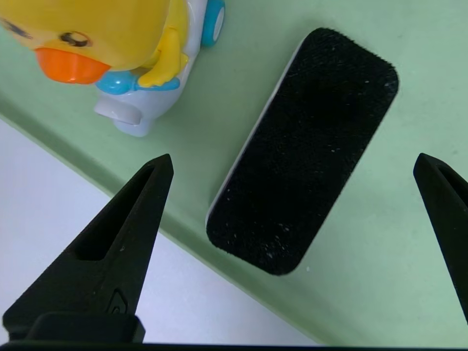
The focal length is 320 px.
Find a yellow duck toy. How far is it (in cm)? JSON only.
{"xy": [96, 29], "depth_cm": 8.3}
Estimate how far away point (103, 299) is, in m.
0.067
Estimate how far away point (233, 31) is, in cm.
18.1
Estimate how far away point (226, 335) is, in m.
0.206
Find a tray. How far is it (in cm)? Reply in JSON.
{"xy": [462, 97], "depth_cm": 18.8}
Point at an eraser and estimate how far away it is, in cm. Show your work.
Position in the image: (321, 122)
Edges: (242, 259), (361, 47)
Apparent size = sqrt((361 - 242)**2 + (259 - 47)**2) = 243 px
Actual size ~ 12.1 cm
Depth = focal length * actual size / apparent size = 320 * 12.1 / 243 = 15.9 cm
